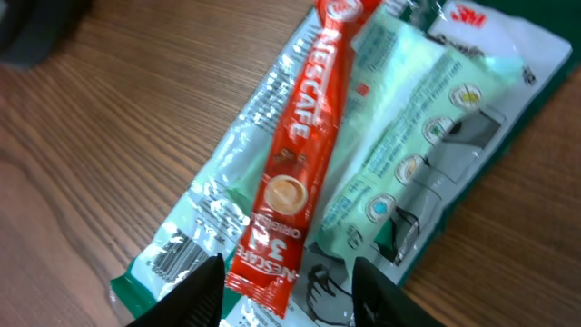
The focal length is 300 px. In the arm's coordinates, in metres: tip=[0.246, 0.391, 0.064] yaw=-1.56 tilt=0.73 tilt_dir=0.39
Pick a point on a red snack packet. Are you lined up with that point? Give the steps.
Red snack packet: at (263, 275)
Spot straight below the gripper: (325, 258)
Offset right in the image ≈ -0.020 m
Offset up in the image ≈ -0.005 m
Image right, in the arm's axes = (cos(yaw), sin(yaw)) = (cos(-1.56), sin(-1.56)) = (0.011, -1.000)
Image up, in the arm's axes = (-sin(yaw), cos(yaw)) = (1.000, 0.011)
Move = offset right * image right + offset up * image up = -0.020 * (0.011, -1.000) + (-0.005) * (1.000, 0.011) = (-0.005, 0.020) m
Target = tip + move = (0.246, 0.391) + (-0.005, 0.020) = (0.241, 0.411) m
Distance to move = sqrt((-0.005)^2 + 0.020^2) = 0.021 m
Lined up (within 0.02 m)? 0.021 >= 0.02, so no
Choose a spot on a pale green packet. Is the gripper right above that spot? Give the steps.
Pale green packet: at (460, 85)
Spot straight below the gripper: (325, 258)
Offset right in the image ≈ 0.064 m
Offset up in the image ≈ 0.070 m
Image right, in the arm's axes = (cos(yaw), sin(yaw)) = (cos(-1.56), sin(-1.56)) = (0.011, -1.000)
Image up, in the arm's axes = (-sin(yaw), cos(yaw)) = (1.000, 0.011)
Move = offset right * image right + offset up * image up = 0.064 * (0.011, -1.000) + 0.070 * (1.000, 0.011) = (0.071, -0.063) m
Target = tip + move = (0.246, 0.391) + (0.071, -0.063) = (0.317, 0.328) m
Distance to move = sqrt(0.071^2 + (-0.063)^2) = 0.095 m
Lined up (within 0.02 m)? 0.095 >= 0.02, so no
